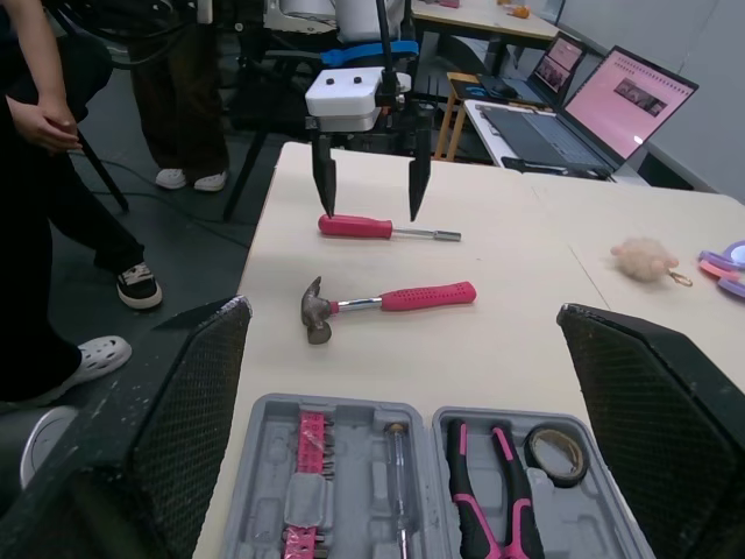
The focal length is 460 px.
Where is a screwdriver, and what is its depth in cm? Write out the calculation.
Location: (340, 226)
Endpoints: (318, 224), (458, 233)
Apparent size = sqrt((458 - 318)^2 + (233 - 224)^2) = 140 px
Real size ≈ 17.4 cm
Distance = focal length * real size / apparent size = 460 * 17.4 / 140 = 57.2 cm
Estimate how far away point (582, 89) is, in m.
1.290
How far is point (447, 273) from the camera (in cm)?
51.1
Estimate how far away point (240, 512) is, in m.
0.263
